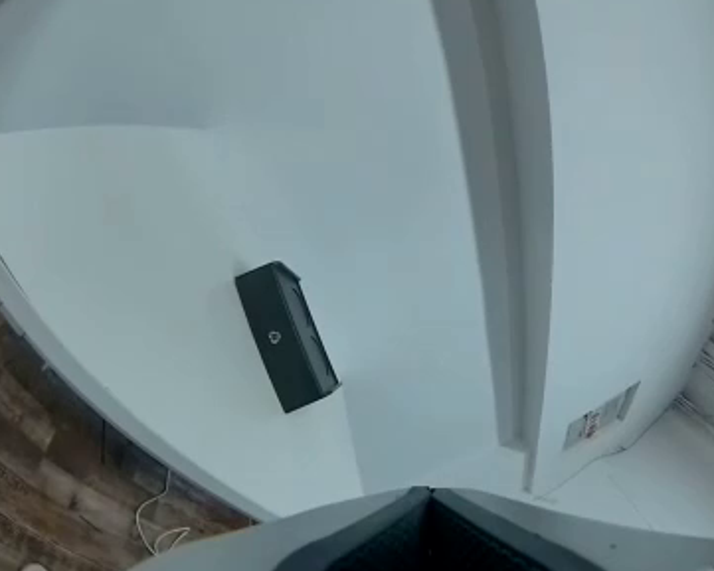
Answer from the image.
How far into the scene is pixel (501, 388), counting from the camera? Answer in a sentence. It's roughly 108.6 cm from the lens.
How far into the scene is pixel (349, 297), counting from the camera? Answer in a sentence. It's roughly 82.3 cm from the lens.
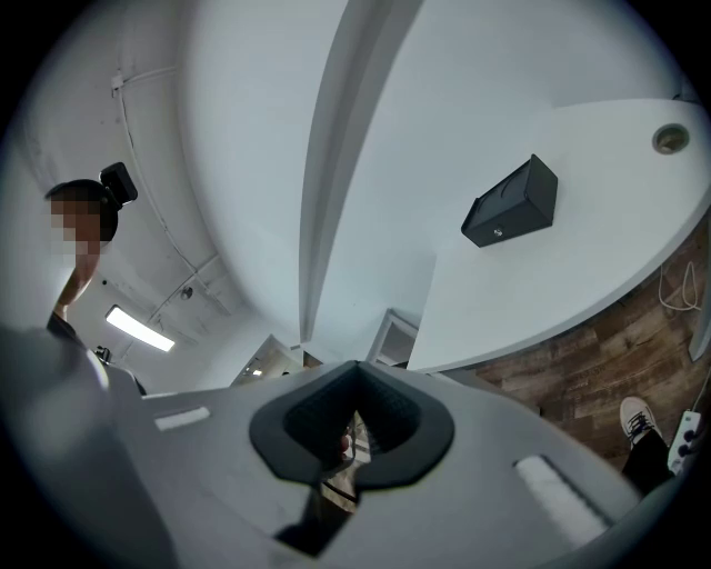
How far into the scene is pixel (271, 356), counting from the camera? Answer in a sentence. It's roughly 415.0 cm from the lens.
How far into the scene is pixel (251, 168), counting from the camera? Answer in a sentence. It's roughly 75.5 cm from the lens.
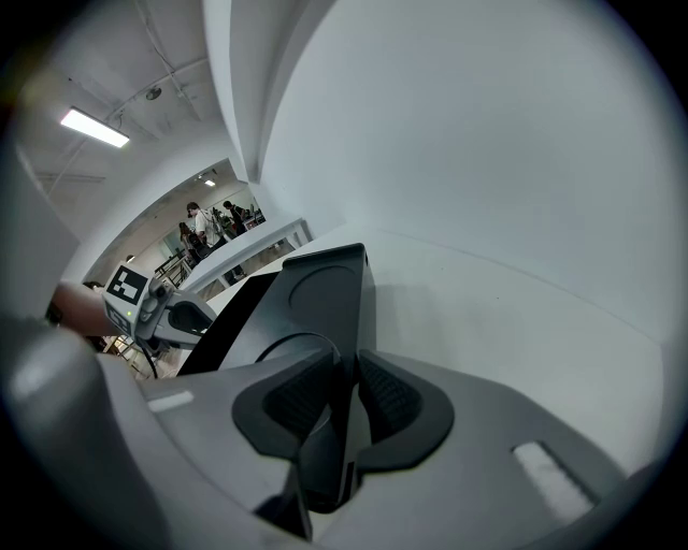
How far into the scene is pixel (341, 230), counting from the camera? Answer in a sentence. It's roughly 52.2 cm from the lens.
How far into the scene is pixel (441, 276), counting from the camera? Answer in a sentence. It's roughly 22.5 cm from the lens.
